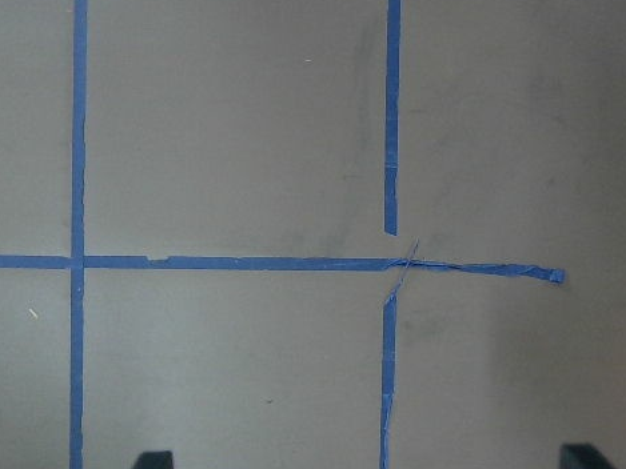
Camera-to-point at column 427, row 237 range? Depth: 48.3 cm.
What's the camera depth reading for the point at column 529, row 136? Around 48.0 cm.
Say whether the point at column 433, row 277 is located less than 70 cm from the camera that shot this. yes
Kindly provide the distance between the point at column 601, row 177 and the point at column 433, row 277. My estimate is 15.2 cm.
What's the camera depth reading for the point at column 601, row 177? Roughly 48.0 cm.
